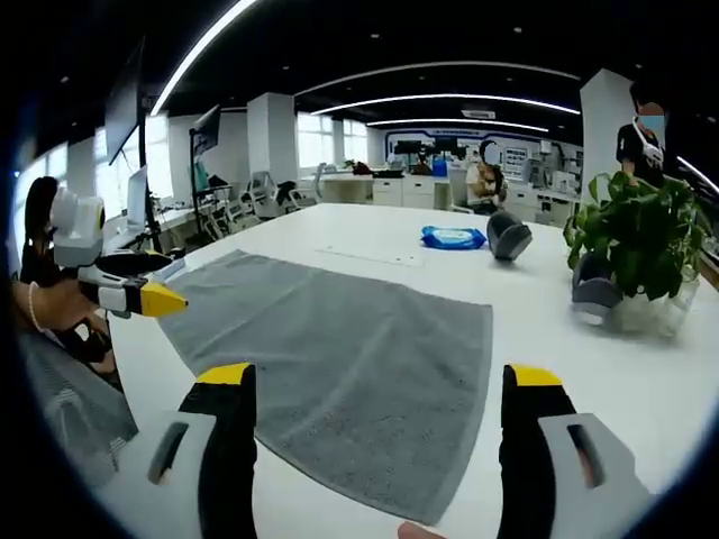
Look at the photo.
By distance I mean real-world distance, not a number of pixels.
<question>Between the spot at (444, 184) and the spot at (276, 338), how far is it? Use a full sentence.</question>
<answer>Measured in 3D, the distance from the spot at (276, 338) to the spot at (444, 184) is 3.06 m.</answer>
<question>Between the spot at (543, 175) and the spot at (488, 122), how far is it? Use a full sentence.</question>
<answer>Measured in 3D, the distance from the spot at (488, 122) to the spot at (543, 175) is 3.48 m.</answer>
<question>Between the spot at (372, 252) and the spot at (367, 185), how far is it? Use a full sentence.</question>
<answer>Measured in 3D, the distance from the spot at (367, 185) to the spot at (372, 252) is 3.88 m.</answer>
